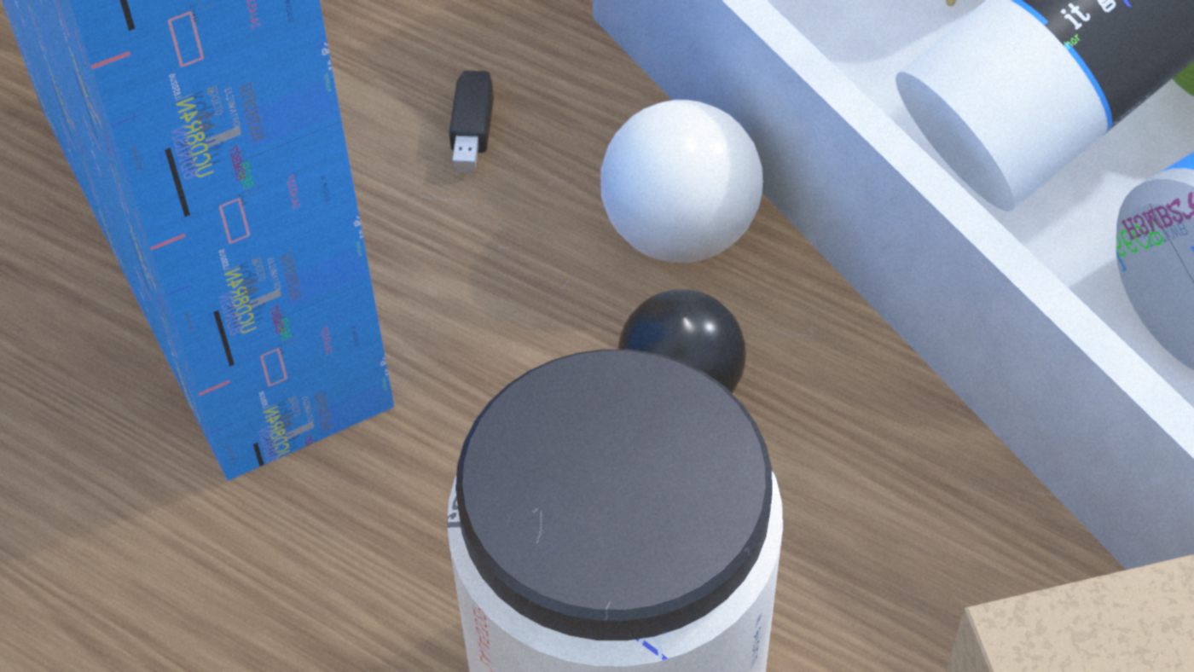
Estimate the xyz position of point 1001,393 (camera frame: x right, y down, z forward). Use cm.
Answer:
(13.2, 1.9, 63.8)

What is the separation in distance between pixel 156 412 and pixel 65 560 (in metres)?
0.061

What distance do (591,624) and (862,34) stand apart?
35.1 cm

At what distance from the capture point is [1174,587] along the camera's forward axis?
0.532 meters

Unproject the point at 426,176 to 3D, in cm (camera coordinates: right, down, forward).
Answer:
(-6.3, -5.9, 72.5)

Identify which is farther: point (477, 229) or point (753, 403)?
point (477, 229)

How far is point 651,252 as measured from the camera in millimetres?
677

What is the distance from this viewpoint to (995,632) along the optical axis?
0.525m

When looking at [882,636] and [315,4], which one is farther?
[882,636]

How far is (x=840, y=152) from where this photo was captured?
652mm

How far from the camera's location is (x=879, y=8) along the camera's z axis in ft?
2.519

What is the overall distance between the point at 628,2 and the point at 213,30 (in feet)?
0.873

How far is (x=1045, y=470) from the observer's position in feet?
2.095

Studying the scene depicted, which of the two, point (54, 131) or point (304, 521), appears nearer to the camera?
point (304, 521)

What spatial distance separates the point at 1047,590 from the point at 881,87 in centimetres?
26.8

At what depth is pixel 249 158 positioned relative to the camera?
1.771ft

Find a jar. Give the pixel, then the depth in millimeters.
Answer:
(615, 522), 494 millimeters

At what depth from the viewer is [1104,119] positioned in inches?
25.21
